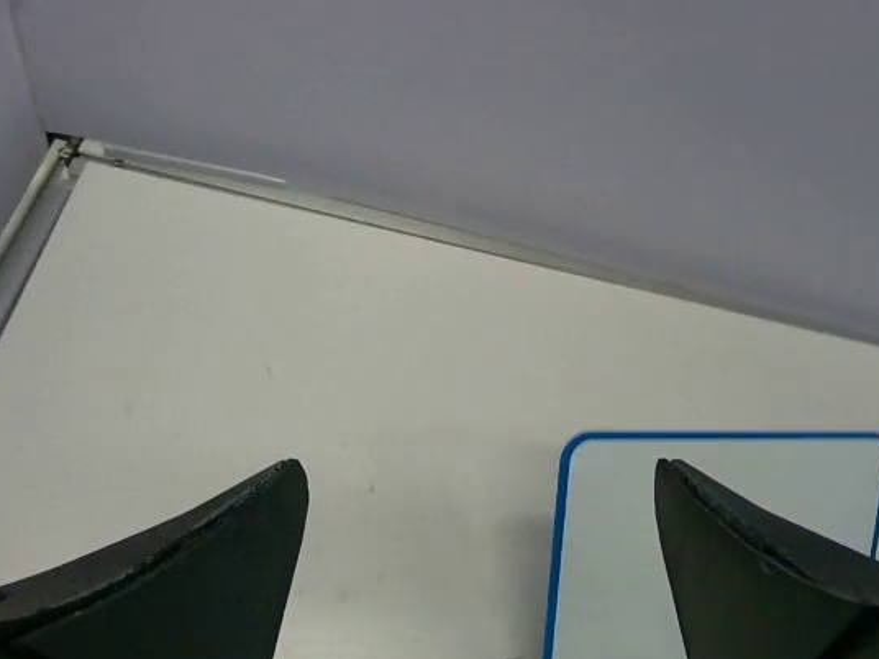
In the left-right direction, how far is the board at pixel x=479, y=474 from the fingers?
left: 2 cm
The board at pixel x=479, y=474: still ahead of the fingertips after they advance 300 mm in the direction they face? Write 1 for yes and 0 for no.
0
